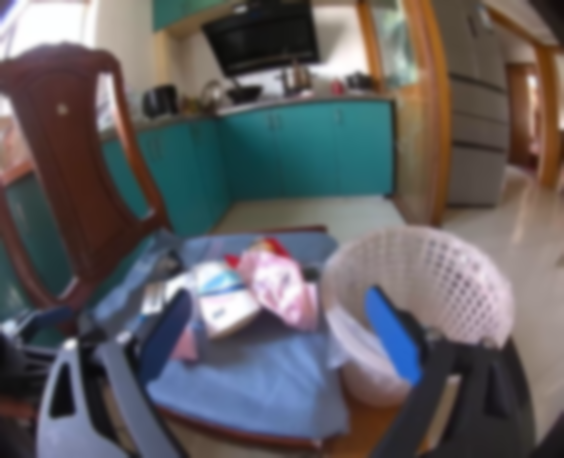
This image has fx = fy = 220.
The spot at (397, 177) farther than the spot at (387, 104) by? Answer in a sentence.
The spot at (397, 177) is farther from the camera than the spot at (387, 104) by 0.6 ft.
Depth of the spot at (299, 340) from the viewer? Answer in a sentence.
The spot at (299, 340) has a depth from the camera of 0.8 ft.
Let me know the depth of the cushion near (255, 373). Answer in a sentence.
The z-distance from the camera to the cushion near (255, 373) is 0.7 ft.
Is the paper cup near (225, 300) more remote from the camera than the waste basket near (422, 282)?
No.
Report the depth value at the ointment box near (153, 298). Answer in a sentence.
The camera is separated from the ointment box near (153, 298) by 1.0 ft.
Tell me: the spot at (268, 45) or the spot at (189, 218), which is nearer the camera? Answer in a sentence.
Depth-wise, of the spot at (268, 45) and the spot at (189, 218), the nearer is the spot at (189, 218).
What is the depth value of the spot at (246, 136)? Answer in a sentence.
From where the picture was taken, the spot at (246, 136) is about 4.9 ft away.
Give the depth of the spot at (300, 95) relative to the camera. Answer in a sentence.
The distance from the camera to the spot at (300, 95) is 4.4 ft.
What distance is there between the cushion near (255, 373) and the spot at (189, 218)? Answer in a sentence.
Between the cushion near (255, 373) and the spot at (189, 218), the distance is 3.7 ft.
